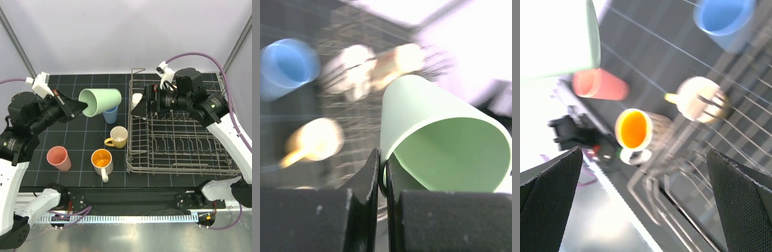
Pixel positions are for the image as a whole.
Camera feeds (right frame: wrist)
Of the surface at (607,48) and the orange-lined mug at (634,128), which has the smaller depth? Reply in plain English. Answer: Of the surface at (607,48) and the orange-lined mug at (634,128), the shallower in depth is the orange-lined mug at (634,128).
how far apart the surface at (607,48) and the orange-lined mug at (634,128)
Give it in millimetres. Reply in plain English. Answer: The distance from the surface at (607,48) to the orange-lined mug at (634,128) is 324 mm.
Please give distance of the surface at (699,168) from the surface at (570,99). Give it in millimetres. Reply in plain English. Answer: The surface at (699,168) and the surface at (570,99) sit about 516 mm from each other.
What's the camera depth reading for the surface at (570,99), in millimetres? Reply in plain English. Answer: The distance from the camera to the surface at (570,99) is 739 mm.
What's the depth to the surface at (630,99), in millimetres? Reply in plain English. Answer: The surface at (630,99) lies at roughly 591 mm from the camera.
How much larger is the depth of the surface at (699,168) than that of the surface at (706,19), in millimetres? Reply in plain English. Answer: Compared with the surface at (706,19), the surface at (699,168) is farther from the lens by 90 mm.
